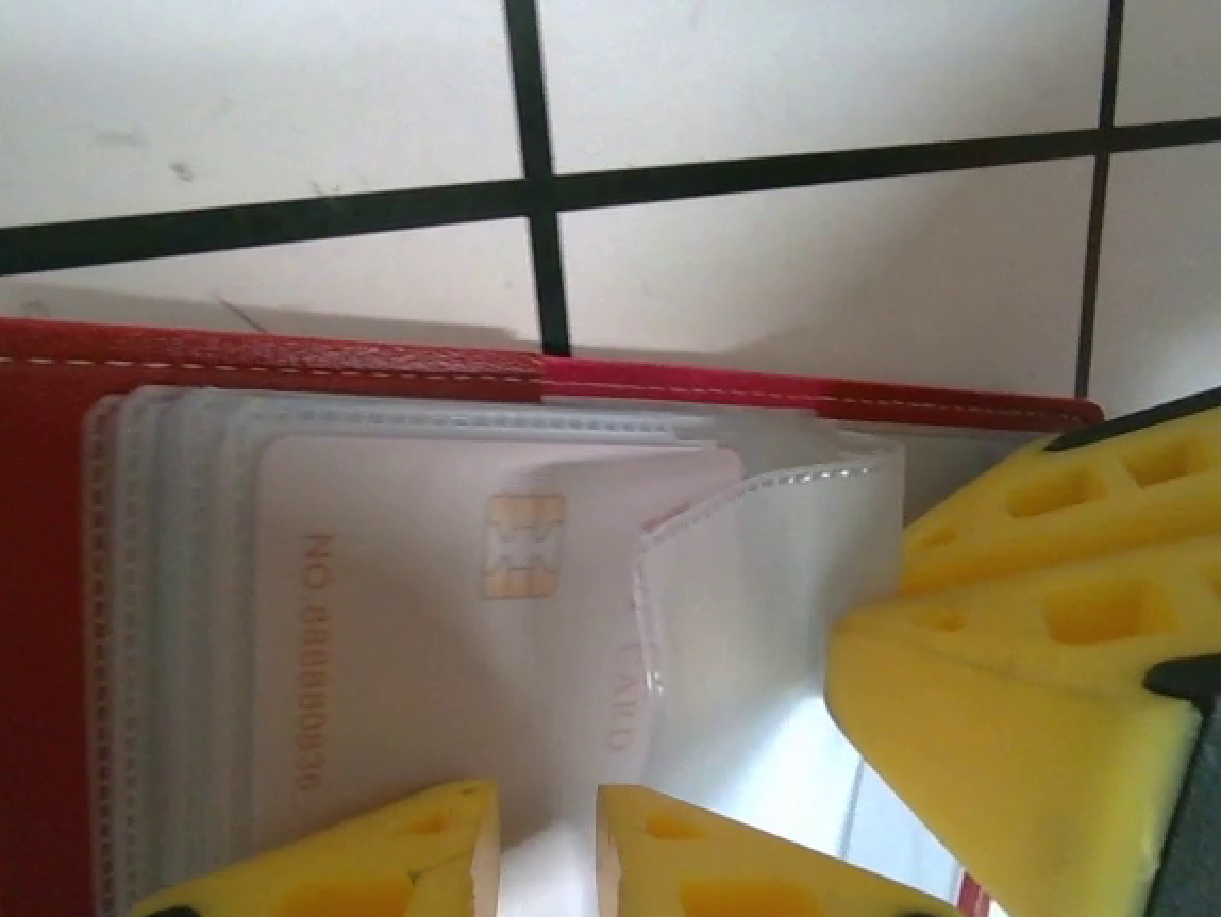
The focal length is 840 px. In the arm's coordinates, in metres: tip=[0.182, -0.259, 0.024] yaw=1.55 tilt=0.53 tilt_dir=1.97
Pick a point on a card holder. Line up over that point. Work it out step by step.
Card holder: pixel (3, 392)
Going straight down, the gripper lands at: (531, 802)
Error right in the picture ≈ -0.046 m
Error up in the picture ≈ 0.049 m
Picture right, in the arm's axes = (cos(yaw), sin(yaw)) = (cos(1.55), sin(1.55)) = (0.021, 1.000)
Picture up, in the arm's axes = (-sin(yaw), cos(yaw)) = (-1.000, 0.021)
Move = error right × picture right + error up × picture up = -0.046 × (0.021, 1.000) + 0.049 × (-1.000, 0.021) = (-0.050, -0.045) m
New position = tip + move = (0.182, -0.259) + (-0.050, -0.045) = (0.132, -0.304) m
Distance to move = √((-0.050)² + (-0.045)²) = 0.067 m
Already lined up (within 0.02 m)? 0.067 ≥ 0.02, so no
